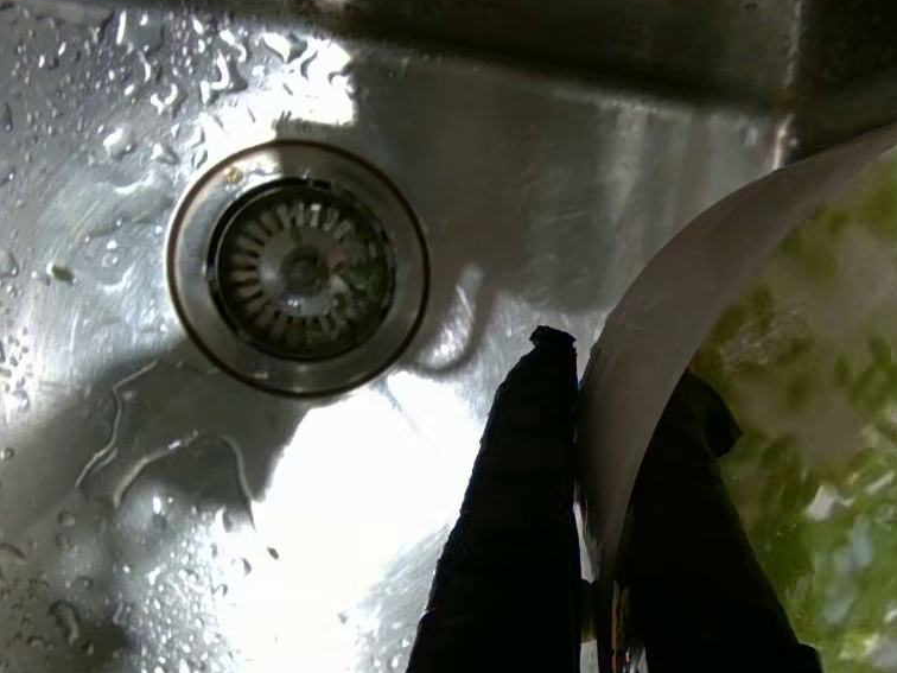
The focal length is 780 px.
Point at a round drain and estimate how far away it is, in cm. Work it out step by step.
Location: (298, 256)
Endpoints: (169, 268), (425, 268)
Apparent size = 425 - 169 = 256 px
True size ≈ 11.6 cm
Depth = focal length · true size / apparent size = 780 · 11.6 / 256 = 35.3 cm
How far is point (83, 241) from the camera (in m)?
0.33
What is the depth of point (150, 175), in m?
0.33
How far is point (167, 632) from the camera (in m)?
0.39
